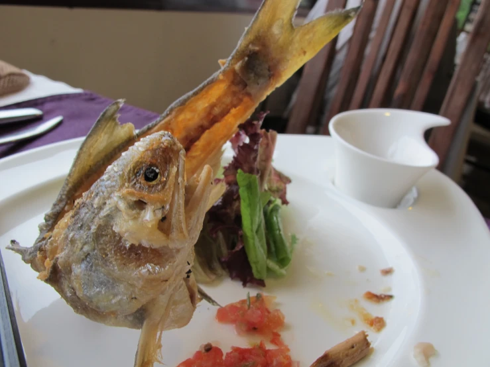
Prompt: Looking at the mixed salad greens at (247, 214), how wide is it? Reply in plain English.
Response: Width-wise, the mixed salad greens at (247, 214) comes in at 0.046 metres.

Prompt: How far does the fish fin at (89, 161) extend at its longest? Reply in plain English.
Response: Based on the photo, the length of the fish fin at (89, 161) is estimated at 0.077 metres.

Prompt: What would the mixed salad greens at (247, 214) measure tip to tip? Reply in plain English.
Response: The object referred to as the mixed salad greens at (247, 214) is roughly 0.086 metres long.

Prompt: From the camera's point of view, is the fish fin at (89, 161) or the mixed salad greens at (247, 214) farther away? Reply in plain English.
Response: Of the mixed salad greens at (247, 214) and the fish fin at (89, 161), the camera is farther from the mixed salad greens.

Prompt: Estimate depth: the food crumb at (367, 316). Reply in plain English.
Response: The food crumb at (367, 316) is at a depth of 0.258 metres.

